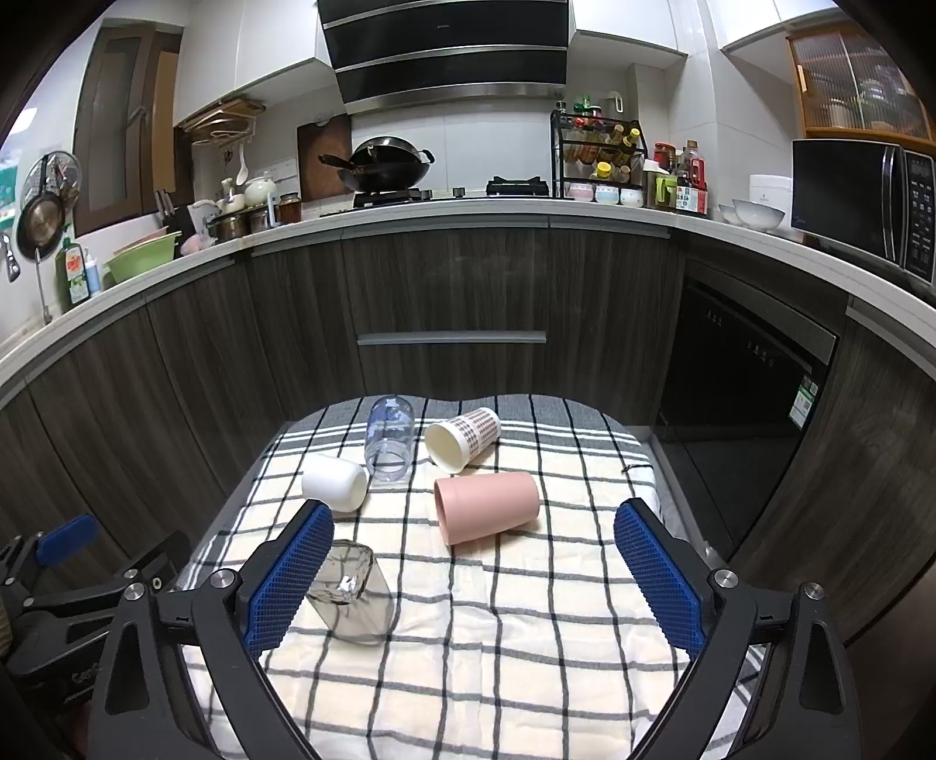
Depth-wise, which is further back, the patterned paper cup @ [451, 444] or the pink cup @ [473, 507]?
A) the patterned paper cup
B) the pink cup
A
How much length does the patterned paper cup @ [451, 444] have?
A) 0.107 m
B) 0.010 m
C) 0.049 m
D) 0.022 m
A
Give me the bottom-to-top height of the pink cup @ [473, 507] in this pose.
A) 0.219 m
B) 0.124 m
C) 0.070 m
C
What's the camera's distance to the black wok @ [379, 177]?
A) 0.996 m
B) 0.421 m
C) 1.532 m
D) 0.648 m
A
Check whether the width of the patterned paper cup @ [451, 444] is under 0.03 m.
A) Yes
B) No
B
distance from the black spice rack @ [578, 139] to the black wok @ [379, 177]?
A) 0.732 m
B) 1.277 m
A
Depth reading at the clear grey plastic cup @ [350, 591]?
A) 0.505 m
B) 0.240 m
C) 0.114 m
B
